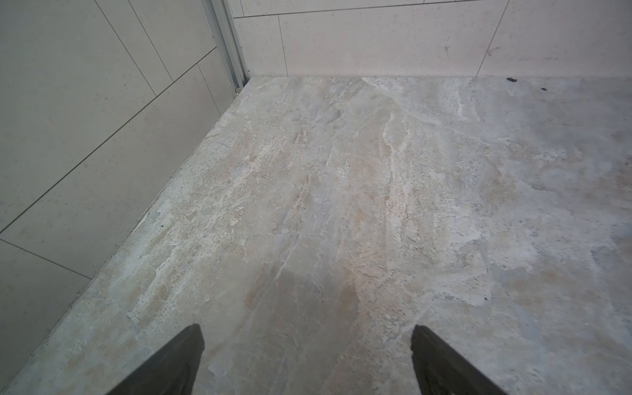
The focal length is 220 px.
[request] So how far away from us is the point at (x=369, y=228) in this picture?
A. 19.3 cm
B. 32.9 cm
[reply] A
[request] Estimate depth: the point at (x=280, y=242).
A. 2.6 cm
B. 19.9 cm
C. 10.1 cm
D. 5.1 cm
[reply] B
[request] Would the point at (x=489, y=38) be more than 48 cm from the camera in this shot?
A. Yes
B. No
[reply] B
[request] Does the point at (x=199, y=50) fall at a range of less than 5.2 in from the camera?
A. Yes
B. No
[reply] B
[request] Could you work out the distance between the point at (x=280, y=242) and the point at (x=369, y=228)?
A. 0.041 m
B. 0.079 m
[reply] B
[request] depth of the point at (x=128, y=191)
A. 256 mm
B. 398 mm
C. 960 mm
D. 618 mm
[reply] A
